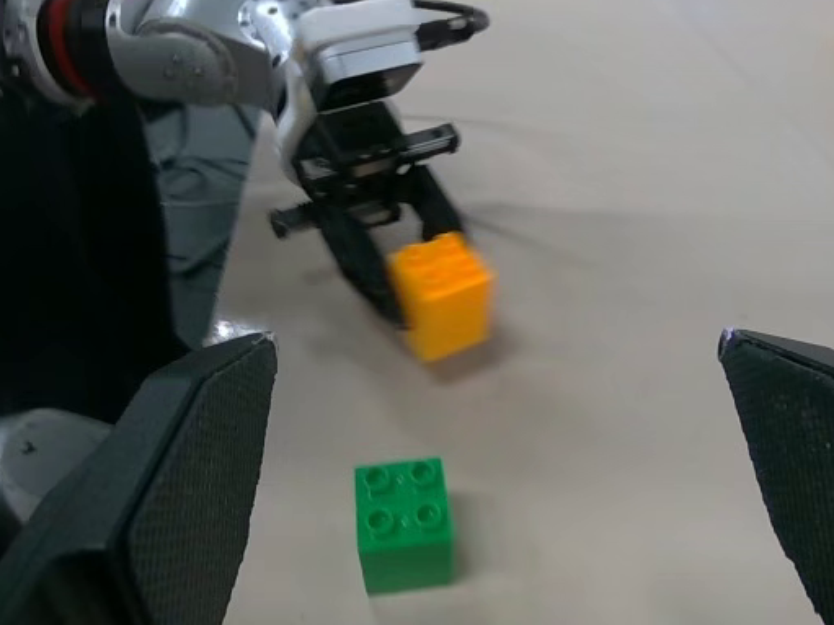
(1) Does the yellow-orange cube at column 441, row 278 measure wider than 7.8 centimeters across?
Solution: No
(2) What's the z-distance of the yellow-orange cube at column 441, row 278 from the camera (cm)? Number only.
Solution: 26.8
(3) width of the green cube at column 405, row 529 (cm)? Number only.
Solution: 2.9
(4) Please tell me how long the green cube at column 405, row 529 is. I need it in cm. Number only.
Solution: 4.3
(5) Looking at this photo, what's the depth of the green cube at column 405, row 529 (cm)? Number only.
Solution: 20.0
